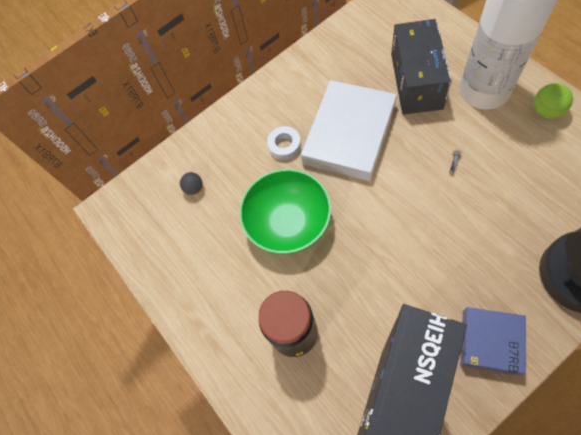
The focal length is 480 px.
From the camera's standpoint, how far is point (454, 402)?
0.672 m

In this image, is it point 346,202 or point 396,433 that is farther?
point 346,202

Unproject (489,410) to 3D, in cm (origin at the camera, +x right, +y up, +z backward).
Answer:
(27.1, -26.3, -66.3)

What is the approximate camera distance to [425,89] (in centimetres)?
80.3

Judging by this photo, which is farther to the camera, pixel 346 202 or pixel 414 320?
pixel 346 202

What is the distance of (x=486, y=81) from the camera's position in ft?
2.588

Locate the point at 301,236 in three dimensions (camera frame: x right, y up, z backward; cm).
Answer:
(1.8, -3.1, -78.9)

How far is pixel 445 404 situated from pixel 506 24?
0.536 metres

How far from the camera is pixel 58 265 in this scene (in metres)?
1.845

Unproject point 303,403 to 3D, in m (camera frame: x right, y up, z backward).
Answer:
(0.019, -0.267, -0.692)

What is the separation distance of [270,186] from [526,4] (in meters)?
0.443

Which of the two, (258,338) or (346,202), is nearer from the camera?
(258,338)

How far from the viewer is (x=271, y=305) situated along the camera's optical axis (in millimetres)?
624

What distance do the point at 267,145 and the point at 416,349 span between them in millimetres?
537

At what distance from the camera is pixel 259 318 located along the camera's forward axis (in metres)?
0.619

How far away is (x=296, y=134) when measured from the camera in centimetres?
85.0

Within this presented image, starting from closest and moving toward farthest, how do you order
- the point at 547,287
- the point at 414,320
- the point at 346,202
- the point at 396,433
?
the point at 396,433 → the point at 414,320 → the point at 547,287 → the point at 346,202

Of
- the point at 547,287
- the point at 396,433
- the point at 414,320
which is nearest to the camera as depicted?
the point at 396,433

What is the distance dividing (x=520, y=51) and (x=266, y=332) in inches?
21.53

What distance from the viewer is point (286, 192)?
0.817 m

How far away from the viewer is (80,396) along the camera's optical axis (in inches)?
64.49

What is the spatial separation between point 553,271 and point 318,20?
83.6cm

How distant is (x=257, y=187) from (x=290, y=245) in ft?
0.364
